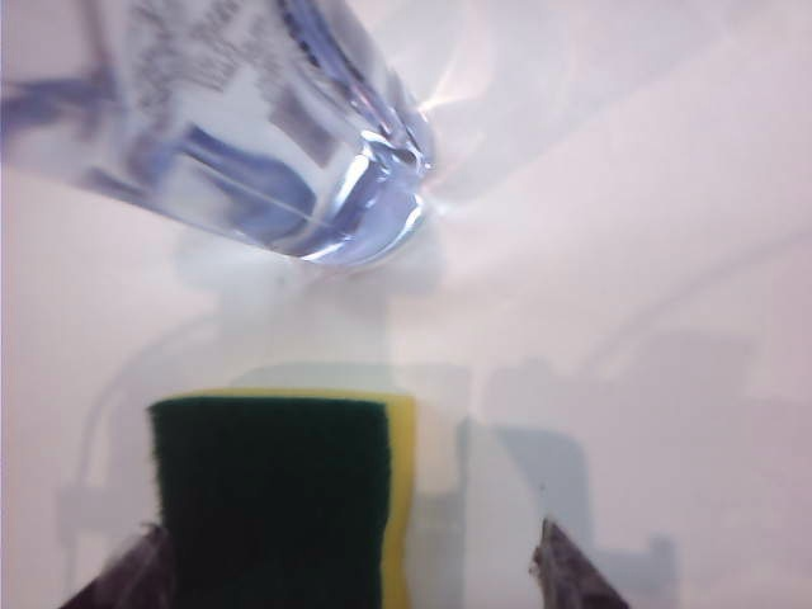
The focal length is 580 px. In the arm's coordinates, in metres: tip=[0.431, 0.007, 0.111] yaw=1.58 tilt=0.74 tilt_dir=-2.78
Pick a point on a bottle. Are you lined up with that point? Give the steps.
Bottle: at (255, 121)
Spot straight below the gripper: (463, 466)
Offset right in the picture ≈ -0.015 m
Offset up in the picture ≈ 0.067 m
Picture right, in the arm's axes = (cos(yaw), sin(yaw)) = (cos(1.58), sin(1.58)) = (-0.009, 1.000)
Picture up, in the arm's axes = (-sin(yaw), cos(yaw)) = (-1.000, -0.009)
Move = offset right × picture right + offset up × picture up = -0.015 × (-0.009, 1.000) + 0.067 × (-1.000, -0.009) = (-0.067, -0.016) m
Target = tip + move = (0.431, 0.007) + (-0.067, -0.016) = (0.364, -0.009) m
Length of the move = √((-0.067)² + (-0.016)²) = 0.069 m
Lined up (within 0.02 m)? 0.069 ≥ 0.02, so no
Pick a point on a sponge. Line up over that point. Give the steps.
Sponge: at (286, 485)
Spot straight below the gripper: (463, 466)
Offset right in the picture ≈ -0.040 m
Offset up in the picture ≈ -0.004 m
Picture right, in the arm's axes = (cos(yaw), sin(yaw)) = (cos(1.58), sin(1.58)) = (-0.009, 1.000)
Picture up, in the arm's axes = (-sin(yaw), cos(yaw)) = (-1.000, -0.009)
Move = offset right × picture right + offset up × picture up = -0.040 × (-0.009, 1.000) + (-0.004) × (-1.000, -0.009) = (0.004, -0.040) m
Target = tip + move = (0.431, 0.007) + (0.004, -0.040) = (0.435, -0.033) m
Length of the move = √(0.004² + (-0.040)²) = 0.040 m
Already lined up (within 0.02 m)? 0.040 ≥ 0.02, so no
